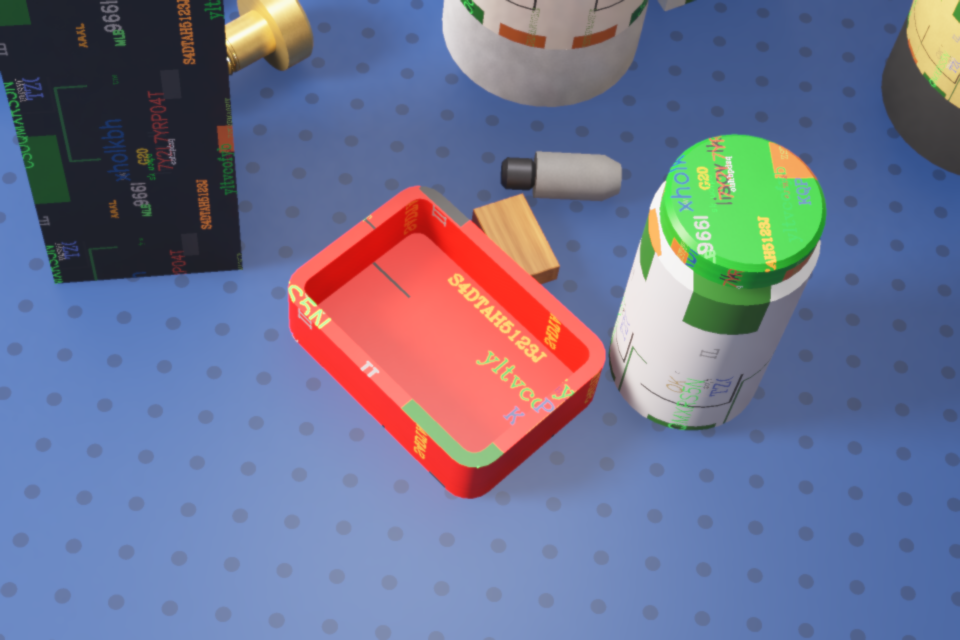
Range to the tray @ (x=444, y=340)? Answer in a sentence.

The tray @ (x=444, y=340) sits 703 mm from the camera.

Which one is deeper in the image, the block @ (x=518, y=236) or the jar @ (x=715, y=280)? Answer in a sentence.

When the jar @ (x=715, y=280) and the block @ (x=518, y=236) are compared by camera distance, the farther is the block.

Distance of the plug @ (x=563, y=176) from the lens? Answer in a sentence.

The camera sees the plug @ (x=563, y=176) at a depth of 728 mm.

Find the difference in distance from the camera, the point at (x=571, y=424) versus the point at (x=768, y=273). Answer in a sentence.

The camera's distance to the point at (x=571, y=424) is greater than its distance to the point at (x=768, y=273) by 102 mm.

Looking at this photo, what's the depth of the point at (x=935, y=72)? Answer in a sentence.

The estimated depth of the point at (x=935, y=72) from the camera is 733 mm.

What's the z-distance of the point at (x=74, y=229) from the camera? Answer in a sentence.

The camera's distance to the point at (x=74, y=229) comes out to 672 mm.

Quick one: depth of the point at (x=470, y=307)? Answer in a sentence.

The point at (x=470, y=307) sits 711 mm from the camera.

